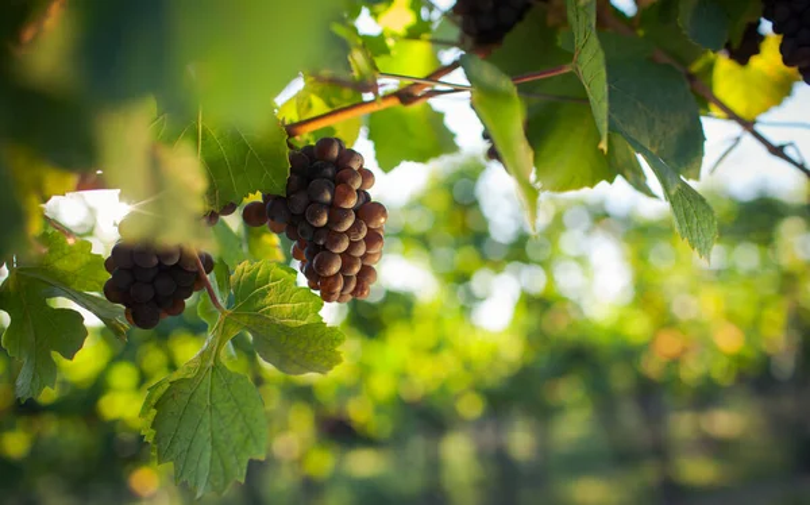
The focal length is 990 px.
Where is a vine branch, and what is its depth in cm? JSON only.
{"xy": [407, 96], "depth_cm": 72.2}
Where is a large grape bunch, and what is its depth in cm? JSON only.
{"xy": [328, 219], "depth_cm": 68.0}
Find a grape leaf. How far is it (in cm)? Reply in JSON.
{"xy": [504, 124], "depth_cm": 55.8}
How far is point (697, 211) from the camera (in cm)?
69.2
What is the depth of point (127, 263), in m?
0.696
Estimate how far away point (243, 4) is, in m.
0.408
